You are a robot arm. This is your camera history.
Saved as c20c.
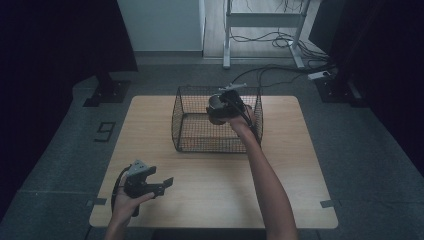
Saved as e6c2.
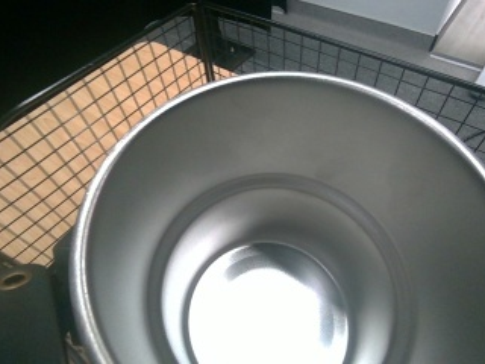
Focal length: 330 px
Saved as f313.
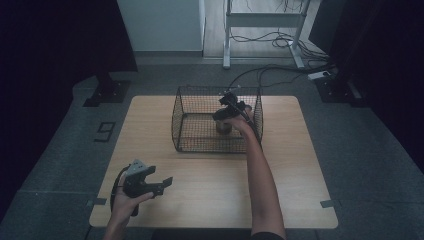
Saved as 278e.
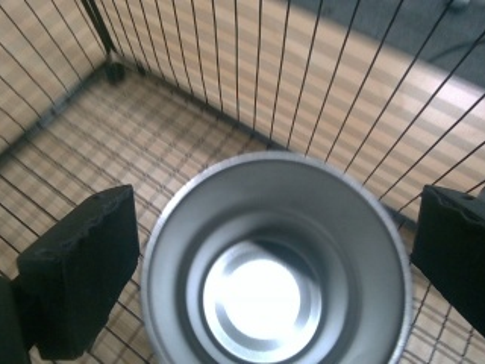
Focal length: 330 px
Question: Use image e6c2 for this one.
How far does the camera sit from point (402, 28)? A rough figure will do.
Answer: Approx. 151 centimeters.

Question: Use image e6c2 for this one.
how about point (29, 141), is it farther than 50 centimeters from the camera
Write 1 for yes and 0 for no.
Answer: 0

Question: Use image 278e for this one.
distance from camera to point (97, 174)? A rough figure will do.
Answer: Approx. 21 centimeters.

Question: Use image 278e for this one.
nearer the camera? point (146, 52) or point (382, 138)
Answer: Point (382, 138).

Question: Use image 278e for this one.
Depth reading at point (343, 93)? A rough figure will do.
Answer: Approx. 15 centimeters.

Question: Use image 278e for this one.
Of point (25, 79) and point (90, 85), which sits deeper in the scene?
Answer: Point (90, 85).

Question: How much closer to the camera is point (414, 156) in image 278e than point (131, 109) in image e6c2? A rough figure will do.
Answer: 27 centimeters.

